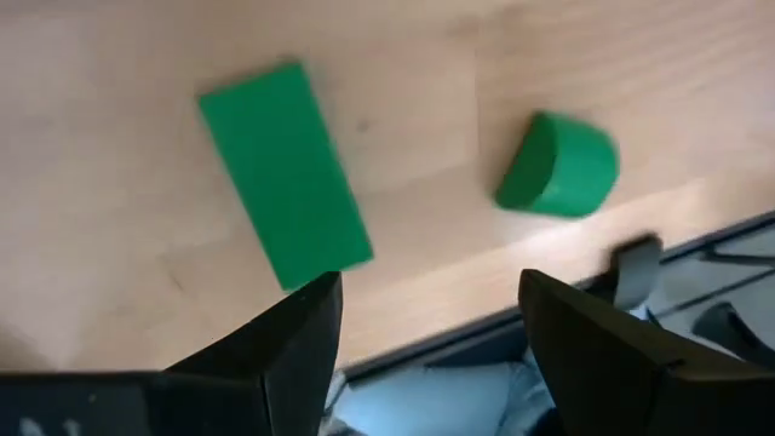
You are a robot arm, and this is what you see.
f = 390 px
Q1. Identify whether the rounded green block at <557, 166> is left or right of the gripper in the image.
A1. The answer is right.

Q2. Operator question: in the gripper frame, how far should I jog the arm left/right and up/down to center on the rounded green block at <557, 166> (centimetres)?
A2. Shift 4.7cm to the right and 2.7cm up.

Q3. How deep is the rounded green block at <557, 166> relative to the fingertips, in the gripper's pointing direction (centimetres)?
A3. Approx. 3.6cm.

